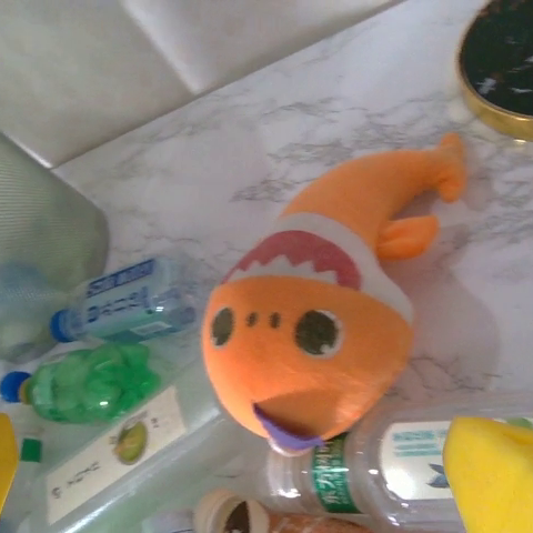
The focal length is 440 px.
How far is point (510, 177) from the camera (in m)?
0.28
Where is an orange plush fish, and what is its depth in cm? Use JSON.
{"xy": [317, 322], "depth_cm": 21.3}
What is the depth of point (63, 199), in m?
0.45
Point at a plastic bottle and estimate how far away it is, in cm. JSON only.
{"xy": [122, 301], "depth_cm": 34.6}
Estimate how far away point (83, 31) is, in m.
0.46
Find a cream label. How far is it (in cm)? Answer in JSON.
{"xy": [111, 445], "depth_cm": 28.7}
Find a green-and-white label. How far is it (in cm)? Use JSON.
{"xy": [394, 458], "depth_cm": 19.5}
